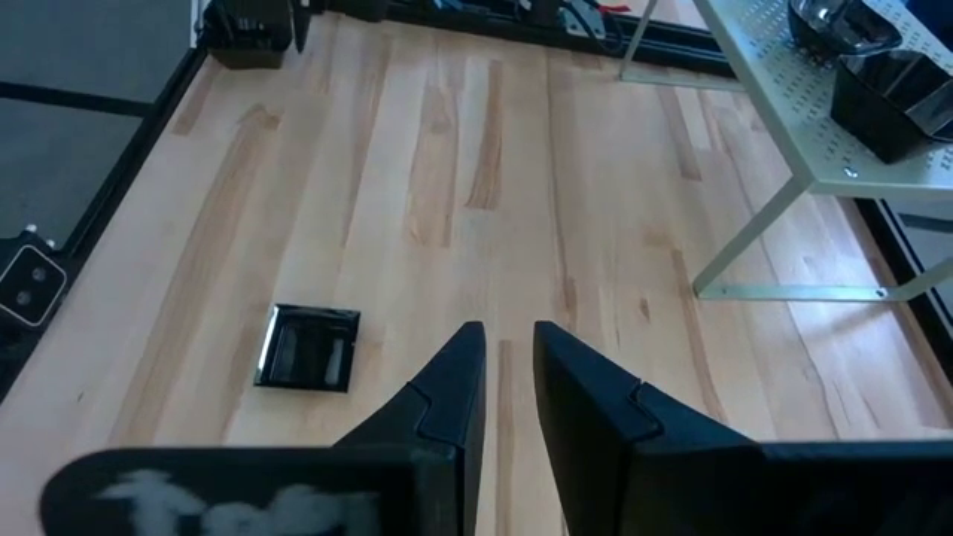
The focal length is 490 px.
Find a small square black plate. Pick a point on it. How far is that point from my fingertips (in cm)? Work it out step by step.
Where the fingertips would meet: at (521, 347), depth: about 10.9 cm
Small square black plate: at (306, 359), depth: about 33.8 cm
Ahead = object depth - fingertip depth = 33.8 - 10.9 = 22.9 cm
Right of the fingertips: about -12.8 cm
Down from the fingertips: about 4.8 cm
Total distance = sqrt(ahead^2 + right^2 + down^2) = sqrt(22.9^2 + (-12.8)^2 + 4.8^2) = 26.7 cm
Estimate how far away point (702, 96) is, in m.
0.603
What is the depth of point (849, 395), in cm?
39.8
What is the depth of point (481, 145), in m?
0.496
